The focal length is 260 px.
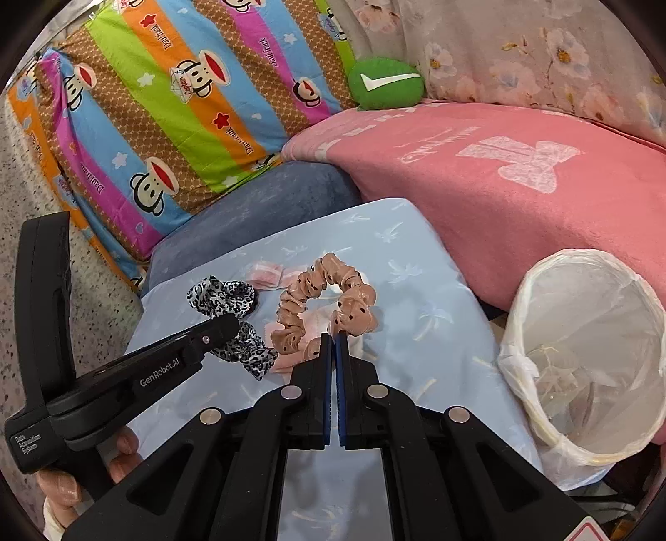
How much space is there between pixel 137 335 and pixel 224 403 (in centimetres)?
38.5

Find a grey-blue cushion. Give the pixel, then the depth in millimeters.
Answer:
[258,199], 765 millimeters

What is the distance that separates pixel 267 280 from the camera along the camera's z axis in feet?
1.236

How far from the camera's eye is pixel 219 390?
0.278 meters

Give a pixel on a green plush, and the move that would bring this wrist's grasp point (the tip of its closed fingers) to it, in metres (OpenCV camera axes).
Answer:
(384, 85), offset (0.223, -0.912, 0.772)

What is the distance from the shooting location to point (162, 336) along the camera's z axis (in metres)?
0.414

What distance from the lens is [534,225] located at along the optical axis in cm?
27.7

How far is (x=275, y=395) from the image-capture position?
0.250ft

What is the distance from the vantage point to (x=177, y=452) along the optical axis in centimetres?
4.9

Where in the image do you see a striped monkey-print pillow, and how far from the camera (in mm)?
(166, 104), 608 mm

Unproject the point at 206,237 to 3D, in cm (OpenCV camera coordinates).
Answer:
(-37.0, -12.1, 67.2)

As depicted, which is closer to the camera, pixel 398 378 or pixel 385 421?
pixel 385 421

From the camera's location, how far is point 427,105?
0.827 meters

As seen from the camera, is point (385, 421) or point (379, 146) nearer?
point (385, 421)

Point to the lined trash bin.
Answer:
(590,357)

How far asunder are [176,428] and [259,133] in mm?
1017

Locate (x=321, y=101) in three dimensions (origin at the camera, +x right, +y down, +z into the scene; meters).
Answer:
(-0.059, -0.791, 0.947)

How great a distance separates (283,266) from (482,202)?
34.0 centimetres

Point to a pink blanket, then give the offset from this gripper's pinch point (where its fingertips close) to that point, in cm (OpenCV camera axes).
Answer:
[499,187], offset (24.8, -17.7, 18.5)

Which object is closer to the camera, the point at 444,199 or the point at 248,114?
the point at 444,199

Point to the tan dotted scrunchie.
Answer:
[325,300]

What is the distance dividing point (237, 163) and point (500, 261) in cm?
95.6

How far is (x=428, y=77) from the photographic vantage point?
2.712 feet
